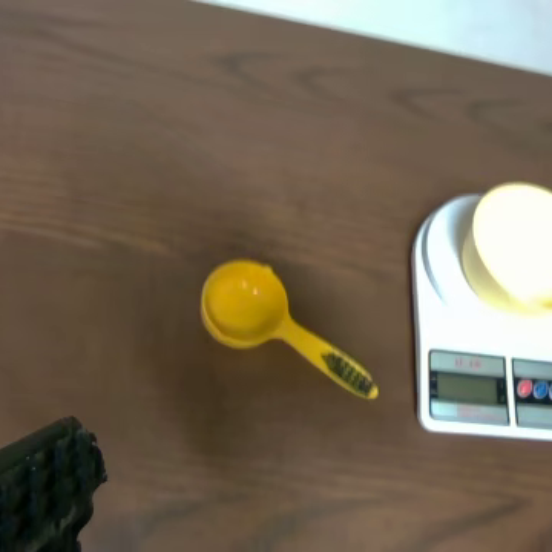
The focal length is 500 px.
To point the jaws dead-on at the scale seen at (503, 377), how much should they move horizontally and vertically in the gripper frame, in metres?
Right by 0.136 metres, down by 0.179 metres.

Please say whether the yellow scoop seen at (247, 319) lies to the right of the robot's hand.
No.

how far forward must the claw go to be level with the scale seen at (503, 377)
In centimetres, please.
25.5 centimetres.

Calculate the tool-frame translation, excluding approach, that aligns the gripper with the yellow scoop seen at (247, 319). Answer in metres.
Left by 0.067 metres, down by 0.125 metres.

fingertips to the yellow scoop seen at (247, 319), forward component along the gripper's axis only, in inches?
10.1 inches.

